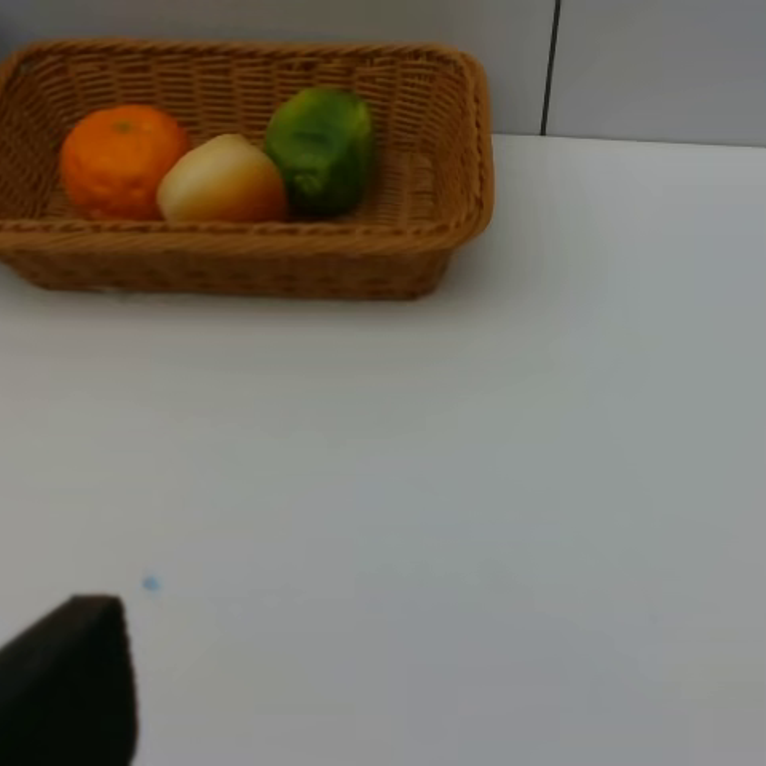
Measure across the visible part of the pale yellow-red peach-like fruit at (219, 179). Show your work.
True size ≈ 6.4 cm
Opposite edges: (162, 182), (280, 176)
Size in pixels = √((280 - 162)² + (182 - 176)²) = 118 px
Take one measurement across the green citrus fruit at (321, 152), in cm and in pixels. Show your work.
True size ≈ 6.5 cm
Opposite edges: (265, 152), (374, 152)
Size in pixels = 374 - 265 = 109 px
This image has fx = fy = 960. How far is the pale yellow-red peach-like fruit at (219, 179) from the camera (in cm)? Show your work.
Depth = focal length · true size / size in pixels = 960 · 6.4 / 118 = 52.1 cm
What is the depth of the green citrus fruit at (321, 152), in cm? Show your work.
Depth = focal length · true size / size in pixels = 960 · 6.5 / 109 = 57.2 cm
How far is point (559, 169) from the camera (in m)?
0.670
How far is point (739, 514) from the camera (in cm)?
46.2
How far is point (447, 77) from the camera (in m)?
0.622
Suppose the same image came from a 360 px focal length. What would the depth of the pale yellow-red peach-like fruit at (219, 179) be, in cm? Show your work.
Depth = focal length · true size / size in pixels = 360 · 6.4 / 118 = 19.5 cm
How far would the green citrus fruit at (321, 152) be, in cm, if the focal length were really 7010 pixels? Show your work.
Depth = focal length · true size / size in pixels = 7010 · 6.5 / 109 = 418.0 cm
